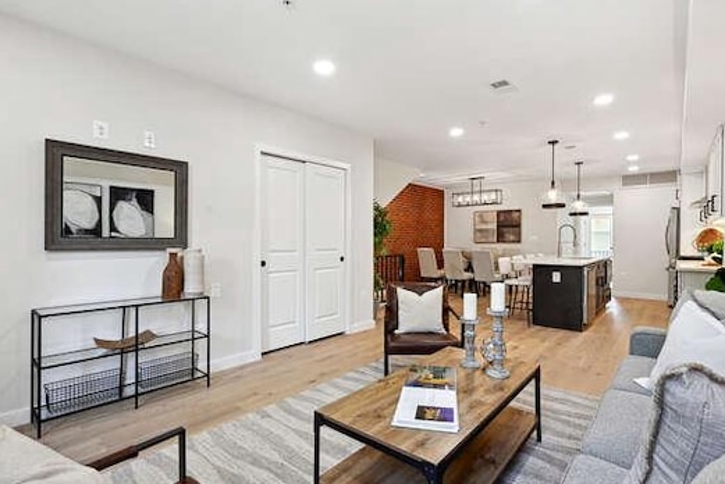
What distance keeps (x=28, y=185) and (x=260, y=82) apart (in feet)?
6.17

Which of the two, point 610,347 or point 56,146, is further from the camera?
point 610,347

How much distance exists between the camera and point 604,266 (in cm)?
639

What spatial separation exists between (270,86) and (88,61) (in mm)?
1344

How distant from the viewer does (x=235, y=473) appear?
199cm

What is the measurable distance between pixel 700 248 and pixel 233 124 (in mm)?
5744

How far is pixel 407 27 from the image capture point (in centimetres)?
258

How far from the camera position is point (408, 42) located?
9.10 ft

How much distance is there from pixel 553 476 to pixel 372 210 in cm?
384

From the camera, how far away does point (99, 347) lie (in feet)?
9.07

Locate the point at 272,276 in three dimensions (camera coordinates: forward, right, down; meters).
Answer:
(4.10, -0.94, 0.36)

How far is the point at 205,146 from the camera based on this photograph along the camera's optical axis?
353cm

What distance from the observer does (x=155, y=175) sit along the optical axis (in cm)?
320

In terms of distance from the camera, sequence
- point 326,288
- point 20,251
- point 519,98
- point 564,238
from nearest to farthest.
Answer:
point 20,251, point 519,98, point 326,288, point 564,238

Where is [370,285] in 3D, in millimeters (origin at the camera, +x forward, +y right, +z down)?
(5260, 125, 600)

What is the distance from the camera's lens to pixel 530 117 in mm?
4340

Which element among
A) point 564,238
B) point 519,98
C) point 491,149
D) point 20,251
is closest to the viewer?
point 20,251

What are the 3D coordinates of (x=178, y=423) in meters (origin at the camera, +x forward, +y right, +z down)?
(2.57, -1.20, 1.19)

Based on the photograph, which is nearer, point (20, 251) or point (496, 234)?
point (20, 251)

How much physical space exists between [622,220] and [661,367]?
7.33 m

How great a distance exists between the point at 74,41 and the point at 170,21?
799 millimetres

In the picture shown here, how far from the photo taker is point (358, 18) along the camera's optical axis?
2.51 metres

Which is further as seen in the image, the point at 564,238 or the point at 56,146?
the point at 564,238
